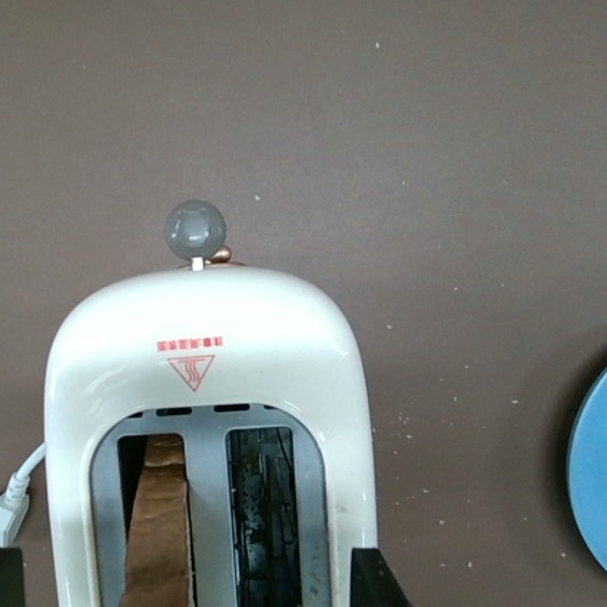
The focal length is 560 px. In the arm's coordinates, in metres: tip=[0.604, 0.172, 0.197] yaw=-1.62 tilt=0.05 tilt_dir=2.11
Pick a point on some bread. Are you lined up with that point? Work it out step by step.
Bread: at (158, 560)
Where the gripper would land: (194, 532)
Offset right in the picture ≈ -0.010 m
Offset up in the picture ≈ -0.002 m
Picture right, in the arm's axes = (cos(yaw), sin(yaw)) = (cos(-1.62), sin(-1.62)) = (-0.049, -0.999)
Picture up, in the arm's axes = (-sin(yaw), cos(yaw)) = (0.999, -0.049)
Move = offset right × picture right + offset up × picture up = -0.010 × (-0.049, -0.999) + (-0.002) × (0.999, -0.049) = (-0.002, 0.010) m
New position = tip + move = (0.604, 0.172) + (-0.002, 0.010) = (0.602, 0.182) m
Length of the move = √((-0.002)² + 0.010²) = 0.010 m
Lined up (within 0.02 m)? 0.010 < 0.02, so yes
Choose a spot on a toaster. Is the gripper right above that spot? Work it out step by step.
Toaster: at (208, 474)
Where the gripper would land: (194, 532)
Offset right in the picture ≈ 0.003 m
Offset up in the picture ≈ 0.009 m
Picture right, in the arm's axes = (cos(yaw), sin(yaw)) = (cos(-1.62), sin(-1.62)) = (-0.049, -0.999)
Picture up, in the arm's axes = (-sin(yaw), cos(yaw)) = (0.999, -0.049)
Move = offset right × picture right + offset up × picture up = 0.003 × (-0.049, -0.999) + 0.009 × (0.999, -0.049) = (0.009, -0.003) m
New position = tip + move = (0.604, 0.172) + (0.009, -0.003) = (0.613, 0.169) m
Length of the move = √(0.009² + (-0.003)²) = 0.009 m
Lined up (within 0.02 m)? 0.009 < 0.02, so yes
